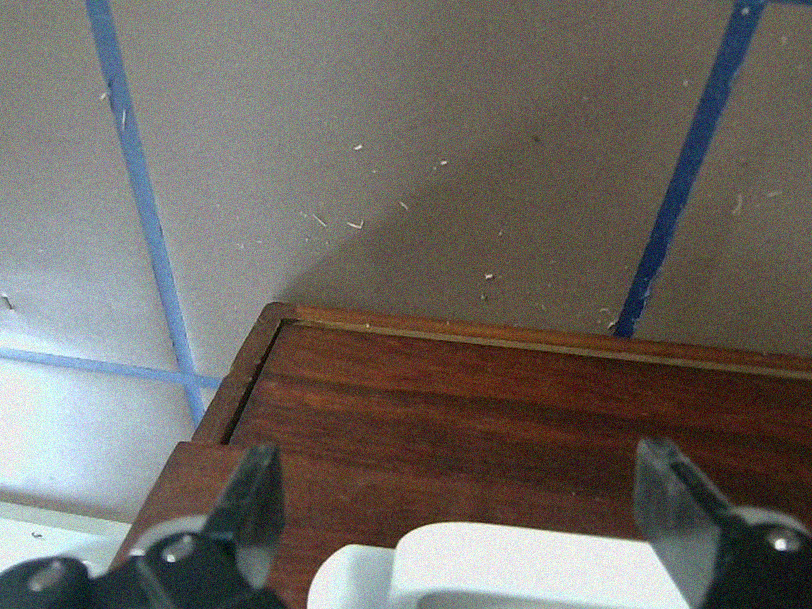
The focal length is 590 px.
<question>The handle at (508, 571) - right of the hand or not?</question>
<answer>Yes</answer>
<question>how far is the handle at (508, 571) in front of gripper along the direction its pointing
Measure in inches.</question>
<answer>0.5</answer>
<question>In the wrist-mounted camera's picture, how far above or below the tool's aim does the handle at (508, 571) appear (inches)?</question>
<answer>down 1.8</answer>
